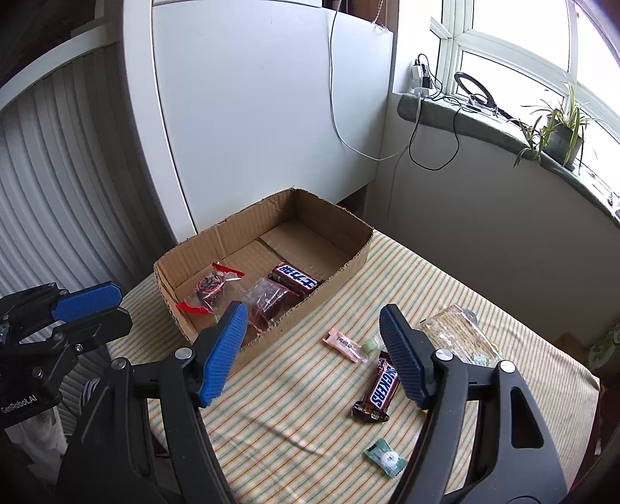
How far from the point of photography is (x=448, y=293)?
30.6 centimetres

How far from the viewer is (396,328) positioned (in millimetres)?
89

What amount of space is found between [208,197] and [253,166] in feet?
0.321

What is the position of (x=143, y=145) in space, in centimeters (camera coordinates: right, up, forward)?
(-20.9, 12.5, 22.7)

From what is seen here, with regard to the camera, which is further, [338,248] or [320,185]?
[320,185]

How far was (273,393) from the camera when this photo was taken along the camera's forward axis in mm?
213

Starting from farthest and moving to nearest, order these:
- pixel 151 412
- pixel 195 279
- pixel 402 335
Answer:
pixel 195 279, pixel 151 412, pixel 402 335

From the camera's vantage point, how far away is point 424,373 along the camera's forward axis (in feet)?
0.208

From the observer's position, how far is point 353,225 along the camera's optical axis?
1.082 ft

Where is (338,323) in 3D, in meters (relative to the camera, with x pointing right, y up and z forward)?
(0.034, -0.095, 0.280)

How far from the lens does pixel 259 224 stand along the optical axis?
1.212 feet

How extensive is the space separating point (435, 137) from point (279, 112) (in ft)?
1.452

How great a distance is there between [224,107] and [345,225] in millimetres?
253

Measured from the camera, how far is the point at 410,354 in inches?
2.90

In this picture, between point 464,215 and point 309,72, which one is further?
point 464,215

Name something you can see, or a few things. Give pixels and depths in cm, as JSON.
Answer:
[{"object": "striped bench", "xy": [295, 407], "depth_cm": 20.3}]

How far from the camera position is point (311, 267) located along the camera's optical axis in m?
0.336

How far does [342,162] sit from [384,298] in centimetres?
40.6
